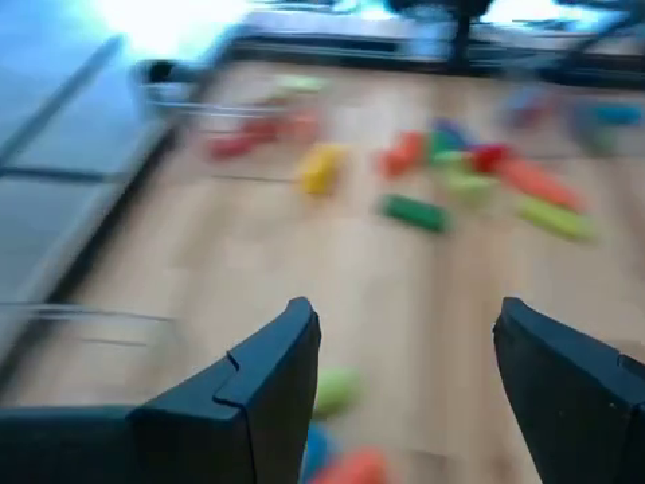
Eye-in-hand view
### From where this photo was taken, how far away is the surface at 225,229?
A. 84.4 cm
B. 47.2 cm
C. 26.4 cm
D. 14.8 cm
B. 47.2 cm

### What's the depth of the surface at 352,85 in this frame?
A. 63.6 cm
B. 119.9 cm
A. 63.6 cm

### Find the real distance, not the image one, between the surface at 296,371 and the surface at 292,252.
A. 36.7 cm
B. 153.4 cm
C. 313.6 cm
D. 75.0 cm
A. 36.7 cm

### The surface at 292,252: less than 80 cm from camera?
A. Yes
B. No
A. Yes

